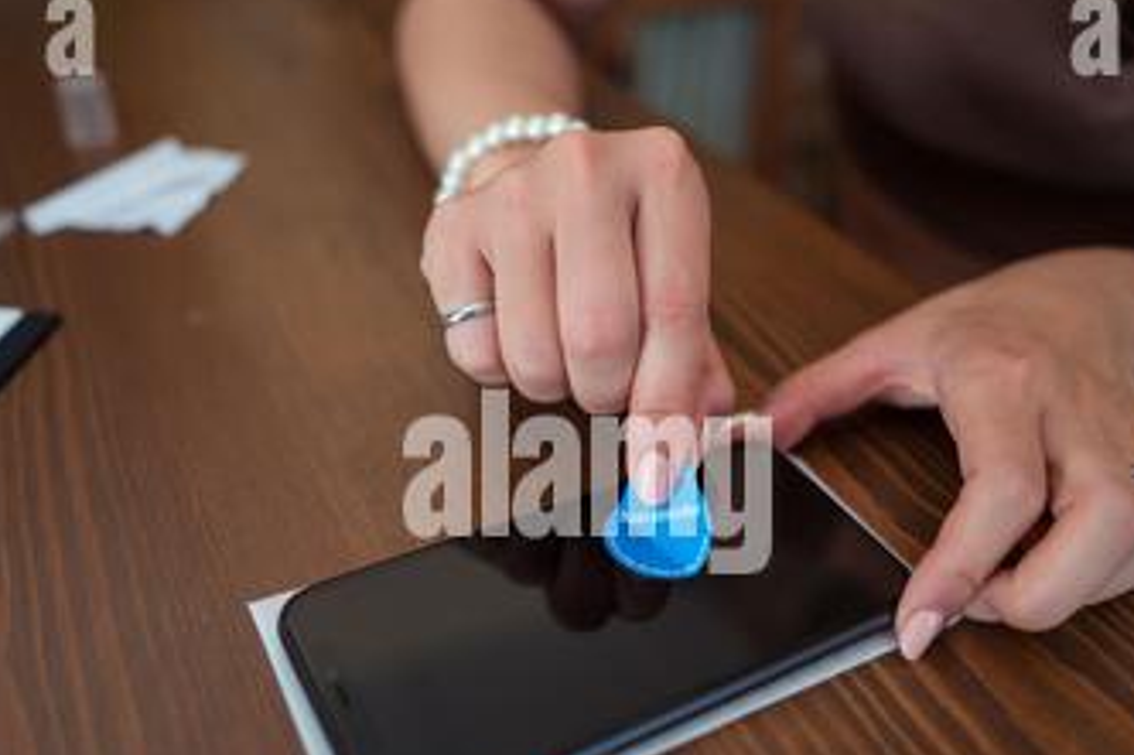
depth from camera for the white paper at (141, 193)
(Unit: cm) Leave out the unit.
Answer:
44.7
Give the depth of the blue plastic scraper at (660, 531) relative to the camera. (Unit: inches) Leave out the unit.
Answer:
11.4
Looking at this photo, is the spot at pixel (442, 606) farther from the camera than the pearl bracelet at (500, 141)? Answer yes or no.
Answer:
No.
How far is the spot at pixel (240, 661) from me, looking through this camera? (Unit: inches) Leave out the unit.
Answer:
10.8
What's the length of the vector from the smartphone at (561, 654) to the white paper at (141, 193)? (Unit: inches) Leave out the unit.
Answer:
11.1
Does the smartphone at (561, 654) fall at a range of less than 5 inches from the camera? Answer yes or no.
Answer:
No.
